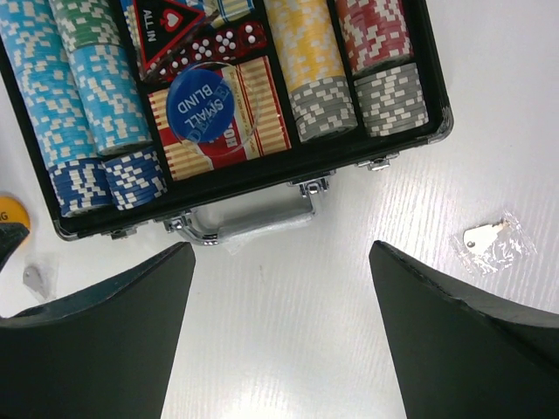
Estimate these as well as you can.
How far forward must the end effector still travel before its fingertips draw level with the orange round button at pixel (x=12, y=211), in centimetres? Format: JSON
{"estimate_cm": 10.7}
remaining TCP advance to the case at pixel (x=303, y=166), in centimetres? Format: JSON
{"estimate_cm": 8.7}
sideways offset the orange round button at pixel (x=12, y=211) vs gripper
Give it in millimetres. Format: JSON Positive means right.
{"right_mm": -238}
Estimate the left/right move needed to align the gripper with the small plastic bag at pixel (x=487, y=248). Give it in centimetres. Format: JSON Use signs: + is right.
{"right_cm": 15.5}
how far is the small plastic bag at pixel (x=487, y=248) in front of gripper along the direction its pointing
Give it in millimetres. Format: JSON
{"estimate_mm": 58}
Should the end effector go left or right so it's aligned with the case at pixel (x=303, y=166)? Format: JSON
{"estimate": "right"}
